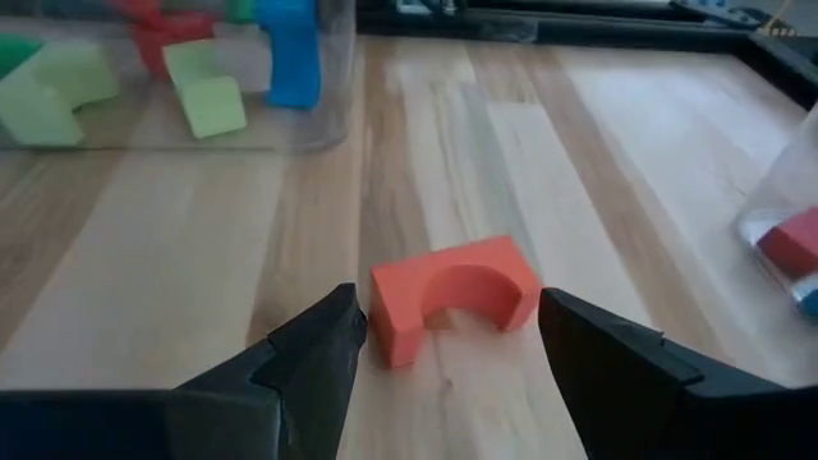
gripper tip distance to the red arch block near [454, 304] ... 3 in.
